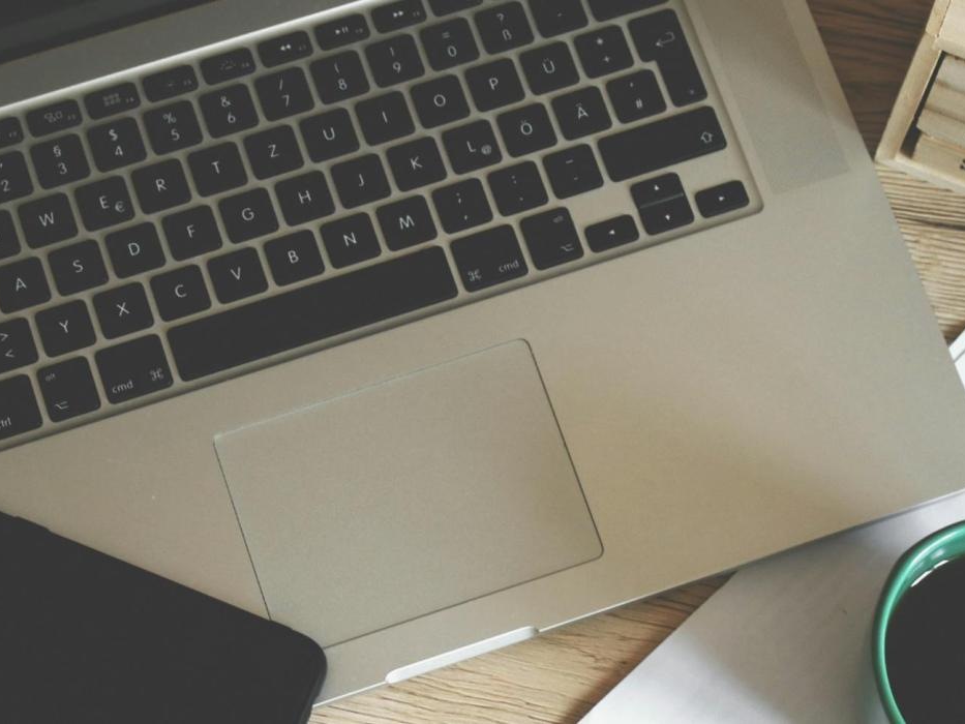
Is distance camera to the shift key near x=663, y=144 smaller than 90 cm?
Yes.
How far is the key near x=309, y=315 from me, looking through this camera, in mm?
~526 mm.
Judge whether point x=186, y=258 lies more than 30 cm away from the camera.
Yes.
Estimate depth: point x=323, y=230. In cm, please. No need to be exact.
~53 cm.
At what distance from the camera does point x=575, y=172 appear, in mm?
~529 mm.
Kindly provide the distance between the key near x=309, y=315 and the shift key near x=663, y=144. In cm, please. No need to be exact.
~12 cm.
